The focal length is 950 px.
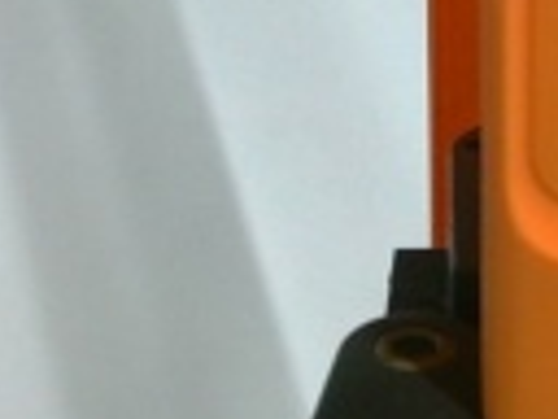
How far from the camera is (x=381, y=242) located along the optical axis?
0.247 meters

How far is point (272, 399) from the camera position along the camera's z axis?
0.205 meters

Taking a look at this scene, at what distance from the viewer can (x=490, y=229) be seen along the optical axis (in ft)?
0.198

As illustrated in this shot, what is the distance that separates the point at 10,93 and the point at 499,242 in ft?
0.526

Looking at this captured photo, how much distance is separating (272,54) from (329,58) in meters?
0.022

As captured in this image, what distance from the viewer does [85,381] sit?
18.3 centimetres

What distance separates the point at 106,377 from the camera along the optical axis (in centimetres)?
18.6

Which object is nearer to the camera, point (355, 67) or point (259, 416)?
point (259, 416)

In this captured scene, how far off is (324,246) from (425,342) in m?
0.154

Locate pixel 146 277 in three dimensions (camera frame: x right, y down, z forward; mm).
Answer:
(-25, 13, 201)

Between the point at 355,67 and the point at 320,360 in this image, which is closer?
the point at 320,360

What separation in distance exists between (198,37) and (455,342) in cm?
17.7

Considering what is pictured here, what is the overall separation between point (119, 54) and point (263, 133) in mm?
39

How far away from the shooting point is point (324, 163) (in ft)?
0.816

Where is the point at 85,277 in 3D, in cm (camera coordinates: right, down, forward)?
(-3.6, 1.3, 19.4)

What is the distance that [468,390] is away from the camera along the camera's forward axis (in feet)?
0.235

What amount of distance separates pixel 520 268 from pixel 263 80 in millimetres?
195

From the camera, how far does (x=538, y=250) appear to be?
2.32 inches

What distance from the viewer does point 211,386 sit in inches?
7.80

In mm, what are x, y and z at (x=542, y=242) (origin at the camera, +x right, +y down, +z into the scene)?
(17, 2, 59)
